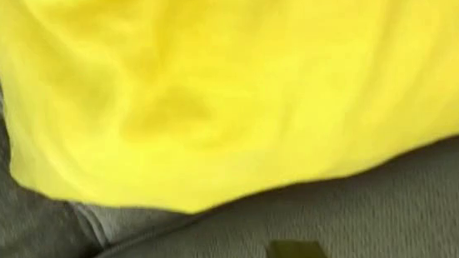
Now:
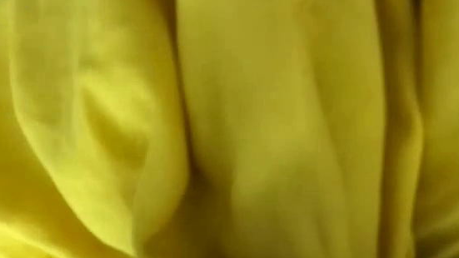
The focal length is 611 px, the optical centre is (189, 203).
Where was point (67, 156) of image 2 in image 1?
out of view
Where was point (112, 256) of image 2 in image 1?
out of view
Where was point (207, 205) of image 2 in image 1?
out of view
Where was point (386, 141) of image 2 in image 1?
out of view
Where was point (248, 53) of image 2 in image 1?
out of view
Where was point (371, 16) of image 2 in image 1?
out of view
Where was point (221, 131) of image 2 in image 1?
out of view
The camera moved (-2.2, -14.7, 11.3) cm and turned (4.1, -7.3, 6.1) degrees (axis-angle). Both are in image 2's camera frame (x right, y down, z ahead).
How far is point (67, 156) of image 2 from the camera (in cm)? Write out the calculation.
Same point in image 1: out of view, so can't triangulate
Depth by eye ~ 14.4 cm
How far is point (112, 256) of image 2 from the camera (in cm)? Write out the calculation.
Same point in image 1: out of view, so can't triangulate
Depth by eye ~ 15.3 cm
